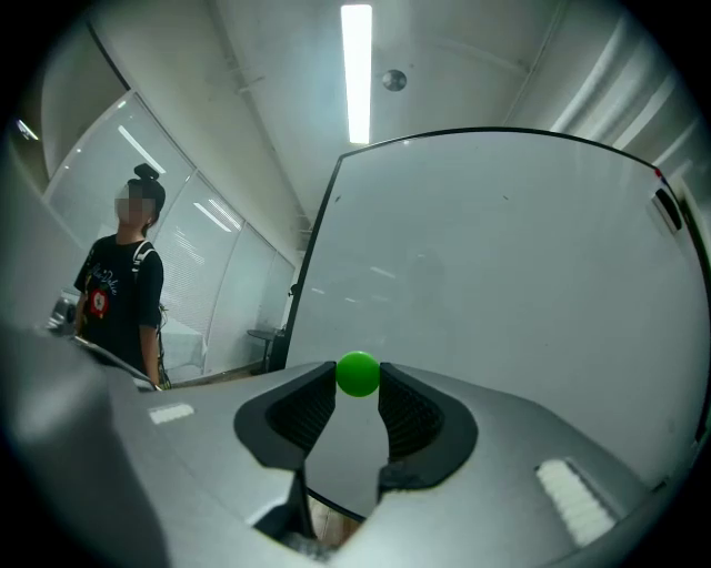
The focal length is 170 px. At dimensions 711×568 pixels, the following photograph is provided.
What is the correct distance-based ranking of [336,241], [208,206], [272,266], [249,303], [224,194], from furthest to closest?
[272,266] → [249,303] → [224,194] → [208,206] → [336,241]

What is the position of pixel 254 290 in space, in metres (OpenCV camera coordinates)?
(-1.840, 0.161, 2.711)

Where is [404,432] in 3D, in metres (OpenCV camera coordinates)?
(0.023, 0.074, 0.064)

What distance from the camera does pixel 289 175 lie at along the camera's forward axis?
2526mm

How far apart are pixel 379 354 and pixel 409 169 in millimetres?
402

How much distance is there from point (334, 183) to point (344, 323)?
1.284ft

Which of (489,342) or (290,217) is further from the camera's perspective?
(290,217)

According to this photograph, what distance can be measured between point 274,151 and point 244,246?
5.470 feet

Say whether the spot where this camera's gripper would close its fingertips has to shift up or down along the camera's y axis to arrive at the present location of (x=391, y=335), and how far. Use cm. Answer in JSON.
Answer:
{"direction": "down", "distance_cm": 3.3}

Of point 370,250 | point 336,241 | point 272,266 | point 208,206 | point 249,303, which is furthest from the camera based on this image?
point 272,266

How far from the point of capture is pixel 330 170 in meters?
2.32

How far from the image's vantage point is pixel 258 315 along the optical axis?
285.2cm

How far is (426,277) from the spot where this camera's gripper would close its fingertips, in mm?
199

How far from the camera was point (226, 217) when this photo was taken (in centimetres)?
189.8

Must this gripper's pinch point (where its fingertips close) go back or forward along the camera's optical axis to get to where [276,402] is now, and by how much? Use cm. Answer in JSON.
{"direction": "back", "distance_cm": 5.4}

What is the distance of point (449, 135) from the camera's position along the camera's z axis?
327mm

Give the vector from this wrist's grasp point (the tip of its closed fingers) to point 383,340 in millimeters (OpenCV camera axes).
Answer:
(47, 41, 149)

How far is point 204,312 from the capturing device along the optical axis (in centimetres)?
171.4

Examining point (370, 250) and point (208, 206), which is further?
point (208, 206)

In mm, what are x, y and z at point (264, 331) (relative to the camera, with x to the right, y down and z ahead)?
(-1889, 1016, 3067)

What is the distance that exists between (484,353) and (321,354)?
10.51 inches

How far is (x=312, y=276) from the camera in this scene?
0.36 metres

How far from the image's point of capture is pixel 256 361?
9.128 ft

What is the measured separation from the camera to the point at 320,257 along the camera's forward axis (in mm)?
372

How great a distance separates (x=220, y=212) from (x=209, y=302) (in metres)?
1.21

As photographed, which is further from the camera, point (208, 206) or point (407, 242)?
point (208, 206)

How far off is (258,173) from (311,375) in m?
3.20
